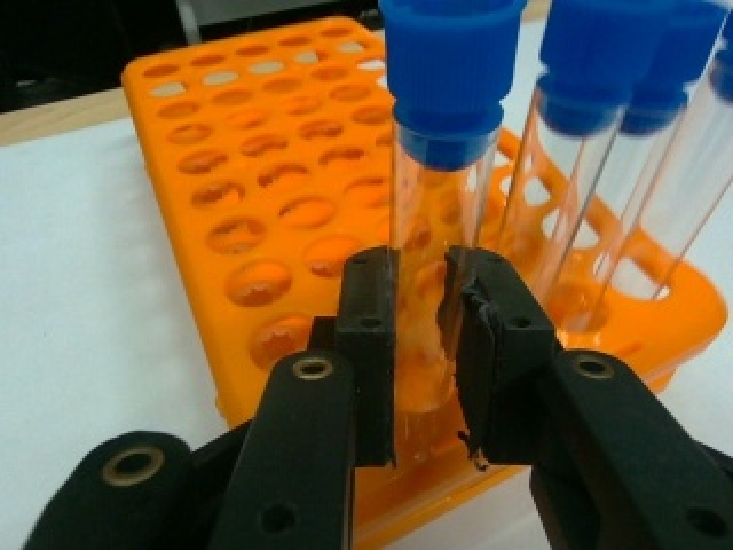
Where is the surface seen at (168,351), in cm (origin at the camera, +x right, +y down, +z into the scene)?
(-7.2, 2.8, 18.1)

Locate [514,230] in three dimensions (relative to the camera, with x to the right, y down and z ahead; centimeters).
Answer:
(2.5, -0.8, 8.4)

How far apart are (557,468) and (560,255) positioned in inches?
1.37

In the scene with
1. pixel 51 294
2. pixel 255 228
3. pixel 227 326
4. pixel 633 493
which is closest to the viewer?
pixel 633 493

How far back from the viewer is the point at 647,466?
0.173 feet

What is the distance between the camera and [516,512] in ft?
0.447

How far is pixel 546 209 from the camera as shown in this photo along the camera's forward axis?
0.290ft

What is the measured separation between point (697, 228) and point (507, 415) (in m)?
0.076

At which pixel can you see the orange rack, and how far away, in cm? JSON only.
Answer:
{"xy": [237, 186], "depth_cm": 16.9}

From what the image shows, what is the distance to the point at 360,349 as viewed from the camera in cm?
7.8

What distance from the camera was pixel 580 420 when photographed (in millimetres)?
61

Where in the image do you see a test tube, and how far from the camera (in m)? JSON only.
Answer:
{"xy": [436, 218], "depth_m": 0.067}

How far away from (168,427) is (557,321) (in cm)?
12.3

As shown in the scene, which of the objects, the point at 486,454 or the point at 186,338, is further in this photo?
the point at 186,338

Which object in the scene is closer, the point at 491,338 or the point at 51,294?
the point at 491,338

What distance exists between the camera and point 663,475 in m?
0.051

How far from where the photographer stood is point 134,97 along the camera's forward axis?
21.8cm

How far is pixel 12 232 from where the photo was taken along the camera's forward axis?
0.762 ft

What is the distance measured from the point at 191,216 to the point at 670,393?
164mm
